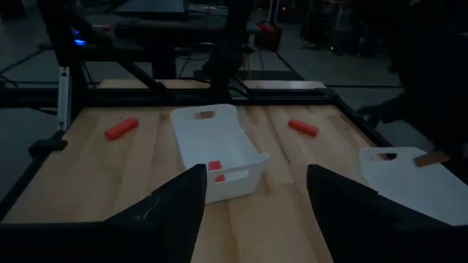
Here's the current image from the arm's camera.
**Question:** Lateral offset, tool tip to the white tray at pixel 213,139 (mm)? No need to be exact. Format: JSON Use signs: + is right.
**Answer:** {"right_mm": -61}

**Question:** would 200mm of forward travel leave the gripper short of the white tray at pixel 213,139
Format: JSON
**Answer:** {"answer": true}

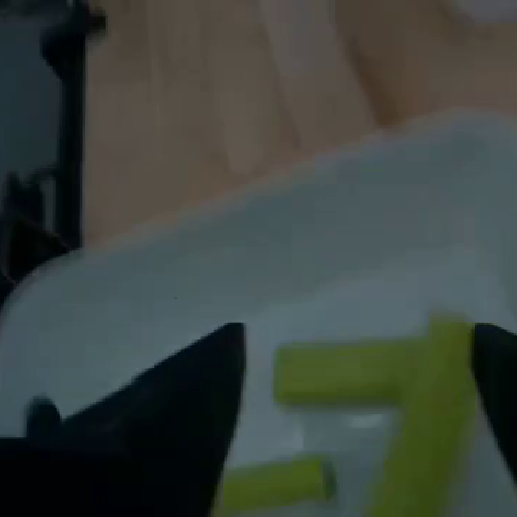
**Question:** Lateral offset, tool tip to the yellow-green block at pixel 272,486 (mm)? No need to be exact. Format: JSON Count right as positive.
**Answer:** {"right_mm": -29}

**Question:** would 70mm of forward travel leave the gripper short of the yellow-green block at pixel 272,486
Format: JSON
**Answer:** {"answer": false}

